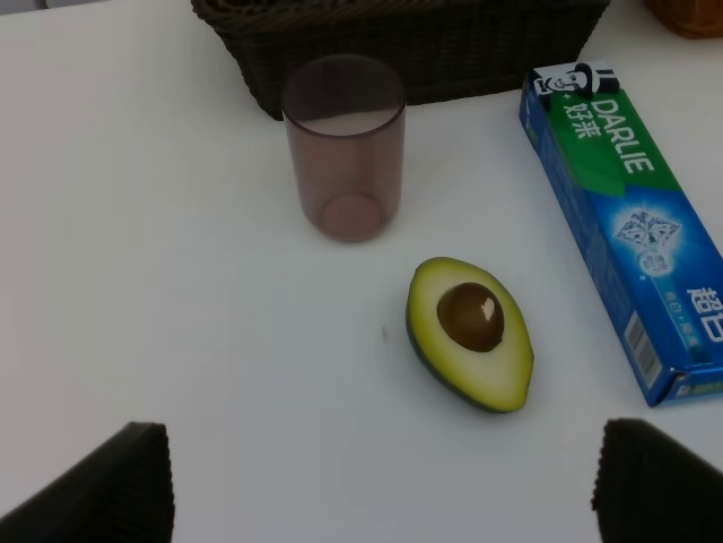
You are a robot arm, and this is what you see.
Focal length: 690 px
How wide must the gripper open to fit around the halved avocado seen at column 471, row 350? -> 5.8 centimetres.
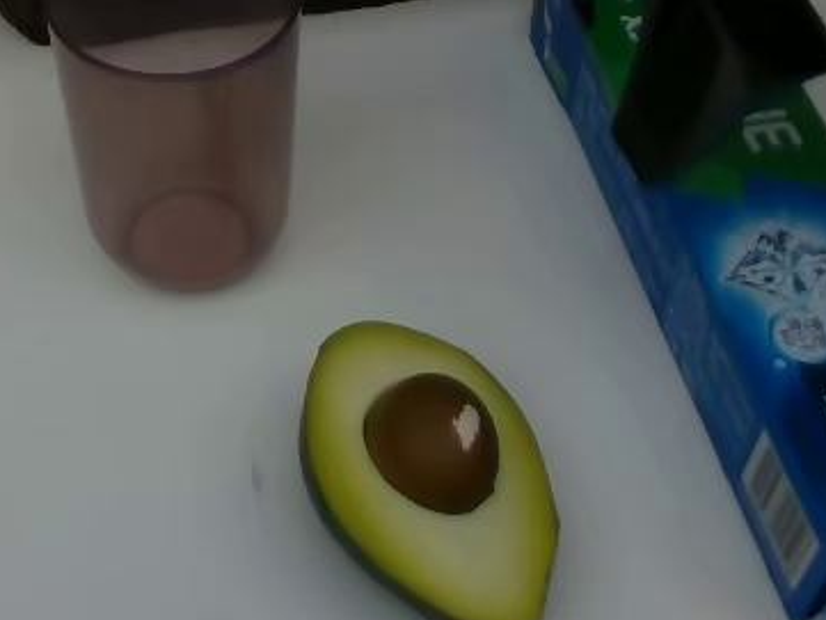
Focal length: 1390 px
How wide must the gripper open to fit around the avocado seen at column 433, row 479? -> 8.6 centimetres.
